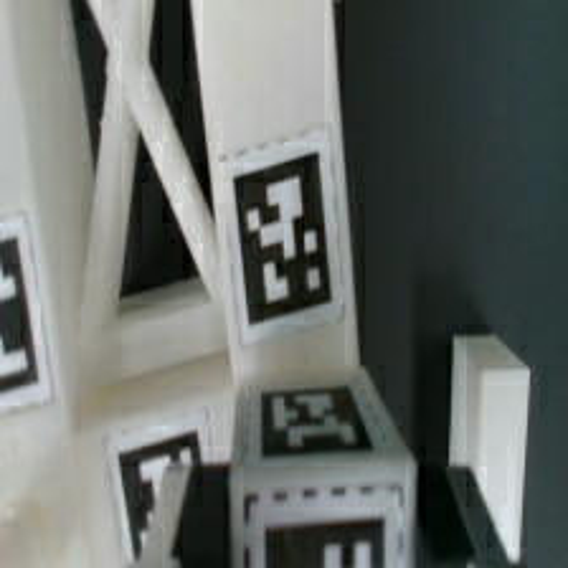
**Are the camera and the point at 120,376 separated by more than 2 inches? Answer yes or no.**
Yes.

**Are the camera and the point at 414,363 separated by more than 11 inches? Answer yes or no.**
No.

**Are the camera and the point at 282,417 separated by more than 2 inches? Answer yes or no.**
Yes.

**Are the camera and the point at 143,290 separated by more than 6 inches? Answer yes or no.**
Yes.

**Are the camera and the point at 24,270 separated by more than 4.9 inches? Answer yes or no.**
No.

**Are the camera and the point at 186,120 separated by more than 4 inches? Answer yes or no.**
Yes.

